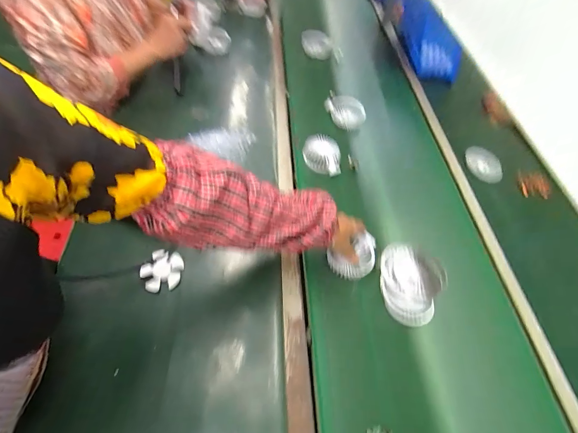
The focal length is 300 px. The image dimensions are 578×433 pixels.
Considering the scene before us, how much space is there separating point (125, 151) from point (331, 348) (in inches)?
22.30

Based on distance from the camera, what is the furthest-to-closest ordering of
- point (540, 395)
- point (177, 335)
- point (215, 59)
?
point (215, 59), point (540, 395), point (177, 335)

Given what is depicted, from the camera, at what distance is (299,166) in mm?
834

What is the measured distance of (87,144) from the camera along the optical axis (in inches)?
8.69

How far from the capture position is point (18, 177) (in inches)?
7.59

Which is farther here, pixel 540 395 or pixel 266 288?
pixel 540 395

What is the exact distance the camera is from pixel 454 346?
0.80 meters

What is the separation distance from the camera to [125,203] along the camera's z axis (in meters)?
0.26

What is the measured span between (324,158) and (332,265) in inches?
10.34

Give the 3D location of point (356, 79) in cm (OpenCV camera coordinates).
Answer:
(25.2, -51.5, 112.5)

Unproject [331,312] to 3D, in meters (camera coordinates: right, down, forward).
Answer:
(0.090, 0.202, 0.635)

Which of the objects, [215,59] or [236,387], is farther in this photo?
[215,59]

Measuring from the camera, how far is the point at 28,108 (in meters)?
0.18

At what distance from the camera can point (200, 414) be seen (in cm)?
45.2

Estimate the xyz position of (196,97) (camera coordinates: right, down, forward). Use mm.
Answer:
(-266, -343, 864)

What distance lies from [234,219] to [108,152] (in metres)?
0.15

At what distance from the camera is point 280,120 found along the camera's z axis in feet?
3.01

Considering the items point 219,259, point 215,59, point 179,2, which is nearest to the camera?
point 219,259

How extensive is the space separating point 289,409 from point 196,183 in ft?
1.17

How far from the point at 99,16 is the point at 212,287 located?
68.0 cm

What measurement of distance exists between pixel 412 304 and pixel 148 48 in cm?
82.9

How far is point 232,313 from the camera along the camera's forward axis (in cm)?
52.4

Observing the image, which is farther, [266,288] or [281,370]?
[266,288]
